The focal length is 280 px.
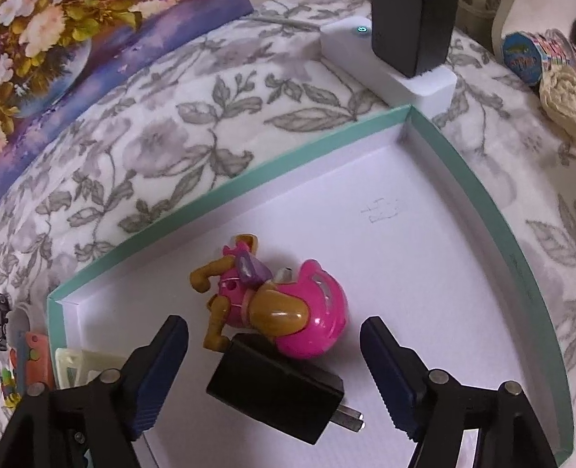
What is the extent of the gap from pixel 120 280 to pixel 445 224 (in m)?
0.218

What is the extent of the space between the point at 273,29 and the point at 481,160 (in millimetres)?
247

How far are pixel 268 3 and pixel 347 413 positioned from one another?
1.410 feet

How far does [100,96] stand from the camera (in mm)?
292

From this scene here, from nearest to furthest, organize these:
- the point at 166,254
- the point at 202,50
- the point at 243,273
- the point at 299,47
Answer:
1. the point at 243,273
2. the point at 166,254
3. the point at 299,47
4. the point at 202,50

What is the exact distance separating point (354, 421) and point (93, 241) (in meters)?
0.231

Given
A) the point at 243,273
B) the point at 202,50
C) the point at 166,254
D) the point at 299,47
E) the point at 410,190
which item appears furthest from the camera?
the point at 202,50

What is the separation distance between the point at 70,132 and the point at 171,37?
0.189 metres

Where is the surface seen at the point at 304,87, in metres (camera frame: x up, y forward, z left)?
(0.118, 0.205, -0.015)

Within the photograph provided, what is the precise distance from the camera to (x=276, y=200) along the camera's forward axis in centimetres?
17.1

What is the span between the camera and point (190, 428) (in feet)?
0.432

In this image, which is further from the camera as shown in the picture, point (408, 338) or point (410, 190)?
point (410, 190)

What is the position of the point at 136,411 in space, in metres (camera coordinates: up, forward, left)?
(-0.049, 0.058, 0.041)

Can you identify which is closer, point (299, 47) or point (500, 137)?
point (500, 137)

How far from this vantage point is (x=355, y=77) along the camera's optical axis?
199mm

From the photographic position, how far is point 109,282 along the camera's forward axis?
176 mm

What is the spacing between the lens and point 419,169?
0.158m

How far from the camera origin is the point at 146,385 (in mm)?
67

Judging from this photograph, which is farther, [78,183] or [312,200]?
[78,183]

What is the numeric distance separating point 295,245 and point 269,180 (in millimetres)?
40

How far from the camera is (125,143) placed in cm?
23.4

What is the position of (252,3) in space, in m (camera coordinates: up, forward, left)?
(0.324, 0.295, 0.043)

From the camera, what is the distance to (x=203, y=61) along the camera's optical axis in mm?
255
